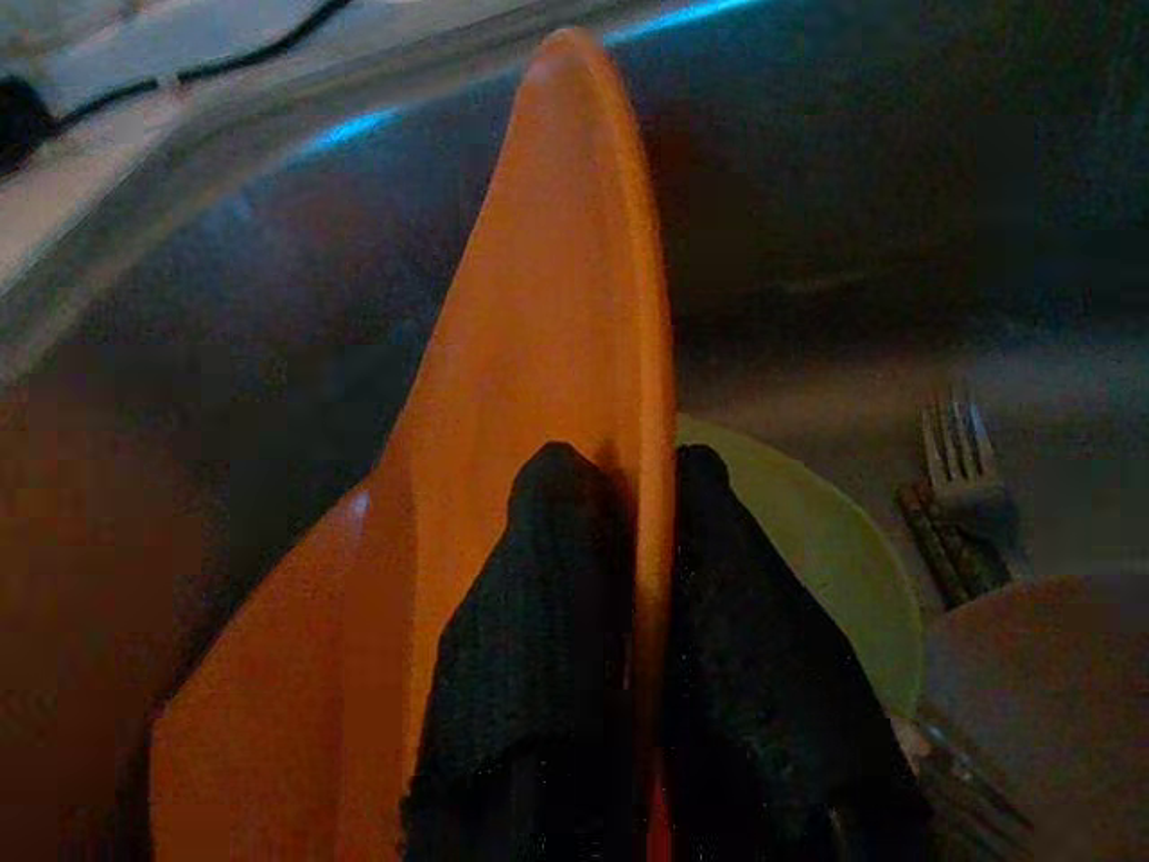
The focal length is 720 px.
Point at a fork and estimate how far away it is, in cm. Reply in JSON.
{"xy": [972, 492], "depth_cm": 26.8}
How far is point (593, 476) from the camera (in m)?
0.08
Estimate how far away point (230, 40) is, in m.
0.34
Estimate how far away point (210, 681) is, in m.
0.25
